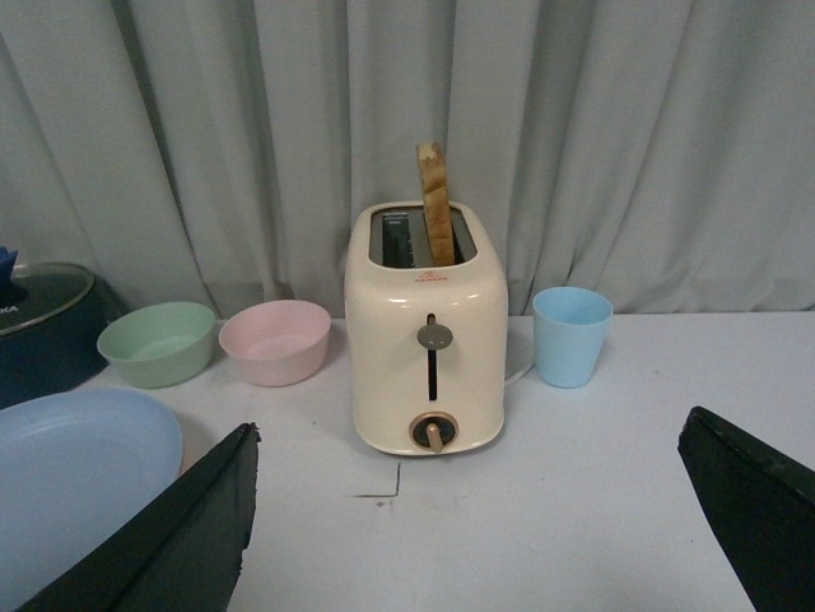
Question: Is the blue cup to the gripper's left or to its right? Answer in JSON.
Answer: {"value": "right"}

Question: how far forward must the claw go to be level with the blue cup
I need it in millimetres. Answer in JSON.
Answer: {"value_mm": 323}

